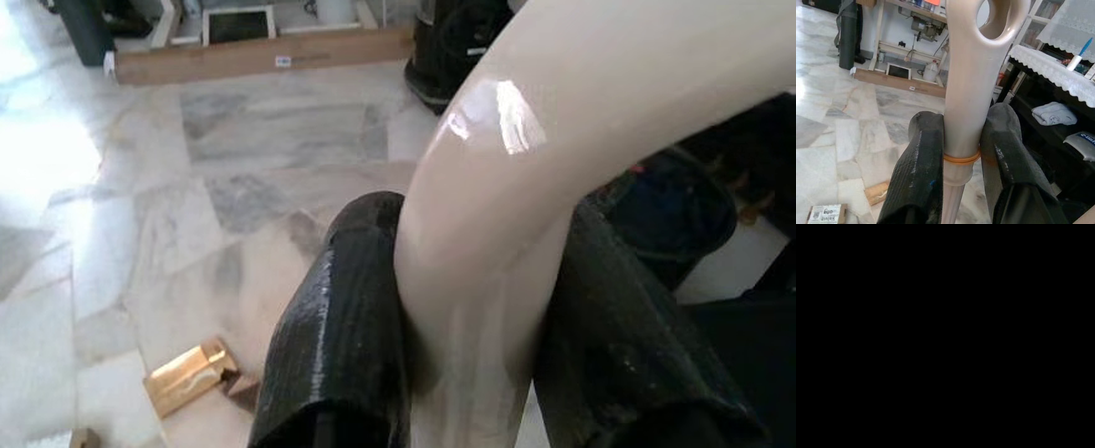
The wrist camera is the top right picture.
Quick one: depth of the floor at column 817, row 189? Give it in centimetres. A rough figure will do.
83
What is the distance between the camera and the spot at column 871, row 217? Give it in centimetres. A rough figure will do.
82
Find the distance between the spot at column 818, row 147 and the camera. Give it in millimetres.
999
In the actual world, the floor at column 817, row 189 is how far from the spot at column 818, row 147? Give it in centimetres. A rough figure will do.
25
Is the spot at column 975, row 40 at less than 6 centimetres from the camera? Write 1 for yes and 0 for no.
0
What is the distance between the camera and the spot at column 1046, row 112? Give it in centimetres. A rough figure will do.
114
